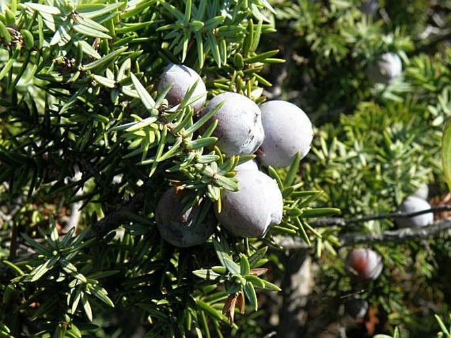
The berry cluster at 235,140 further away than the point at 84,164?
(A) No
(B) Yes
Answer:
(A)
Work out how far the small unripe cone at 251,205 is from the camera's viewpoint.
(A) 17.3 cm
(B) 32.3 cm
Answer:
(A)
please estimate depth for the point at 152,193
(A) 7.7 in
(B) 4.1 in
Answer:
(A)
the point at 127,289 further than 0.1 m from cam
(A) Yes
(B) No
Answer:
(A)
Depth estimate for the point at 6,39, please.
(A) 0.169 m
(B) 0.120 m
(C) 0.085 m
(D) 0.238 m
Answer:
(A)
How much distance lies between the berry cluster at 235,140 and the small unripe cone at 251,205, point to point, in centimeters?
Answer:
1.4 cm.
